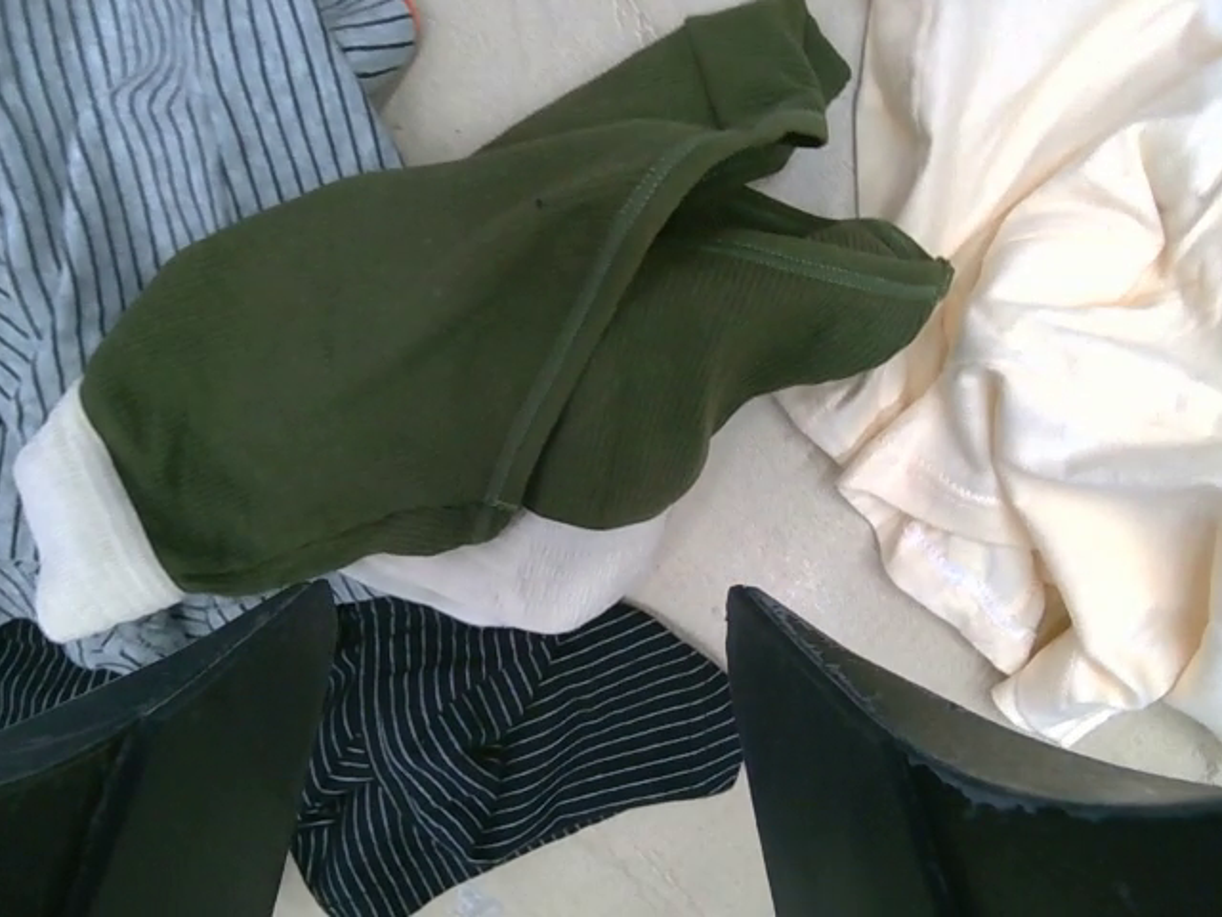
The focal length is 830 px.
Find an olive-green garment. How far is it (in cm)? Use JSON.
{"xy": [470, 342], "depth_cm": 19.2}
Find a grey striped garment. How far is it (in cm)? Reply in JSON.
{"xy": [20, 142], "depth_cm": 22.9}
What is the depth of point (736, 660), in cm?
13.9
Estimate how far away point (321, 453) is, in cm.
19.6
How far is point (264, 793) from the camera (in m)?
0.111
